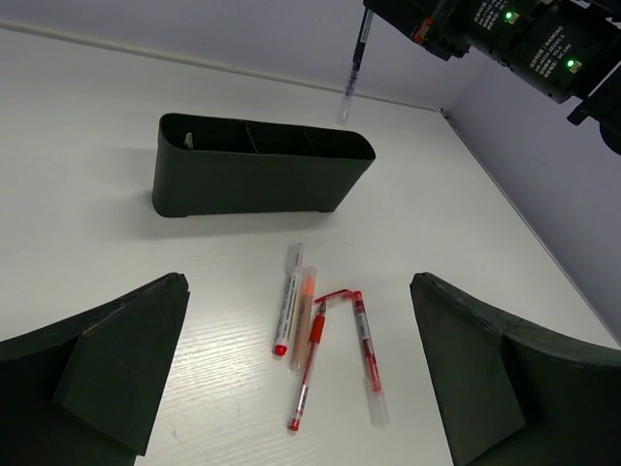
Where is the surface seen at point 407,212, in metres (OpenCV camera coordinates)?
(0.142, -0.040, 0.576)

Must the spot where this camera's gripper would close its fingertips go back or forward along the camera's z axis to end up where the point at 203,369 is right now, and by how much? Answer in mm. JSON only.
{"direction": "forward", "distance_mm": 166}

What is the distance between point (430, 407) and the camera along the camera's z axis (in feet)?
1.256

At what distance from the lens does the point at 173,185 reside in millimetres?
355

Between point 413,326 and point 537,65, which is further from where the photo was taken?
point 413,326

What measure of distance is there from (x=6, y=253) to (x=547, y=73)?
1.457 ft

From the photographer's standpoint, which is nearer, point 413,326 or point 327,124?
point 413,326

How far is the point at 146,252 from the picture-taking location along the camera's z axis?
35.9 centimetres

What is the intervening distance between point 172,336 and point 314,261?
1.012ft

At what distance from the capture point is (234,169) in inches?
14.23

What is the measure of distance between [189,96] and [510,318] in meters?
0.538

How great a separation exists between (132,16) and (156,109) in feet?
0.549

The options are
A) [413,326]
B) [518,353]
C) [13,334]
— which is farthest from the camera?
[413,326]

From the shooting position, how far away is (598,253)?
66.6cm

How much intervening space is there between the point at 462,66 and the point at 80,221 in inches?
31.87

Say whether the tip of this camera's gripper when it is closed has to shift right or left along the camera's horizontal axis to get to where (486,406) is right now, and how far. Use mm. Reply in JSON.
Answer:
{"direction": "right", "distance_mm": 47}

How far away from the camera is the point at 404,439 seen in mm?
350

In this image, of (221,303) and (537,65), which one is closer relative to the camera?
(537,65)

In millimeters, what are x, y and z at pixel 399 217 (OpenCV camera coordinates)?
(127, -30, 560)

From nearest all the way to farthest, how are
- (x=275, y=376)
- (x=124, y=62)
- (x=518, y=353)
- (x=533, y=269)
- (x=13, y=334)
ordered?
(x=518, y=353), (x=13, y=334), (x=275, y=376), (x=124, y=62), (x=533, y=269)

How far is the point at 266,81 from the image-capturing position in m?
0.642

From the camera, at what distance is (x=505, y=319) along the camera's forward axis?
0.093m

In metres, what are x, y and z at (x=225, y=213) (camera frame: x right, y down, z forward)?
(-0.097, -0.028, 0.422)

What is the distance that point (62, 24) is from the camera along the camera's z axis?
0.517 metres

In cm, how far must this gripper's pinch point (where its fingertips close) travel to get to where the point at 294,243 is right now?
29.5

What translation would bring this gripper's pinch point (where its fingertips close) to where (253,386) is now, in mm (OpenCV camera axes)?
(-45, 111, 175)

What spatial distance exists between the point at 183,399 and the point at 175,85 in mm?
425
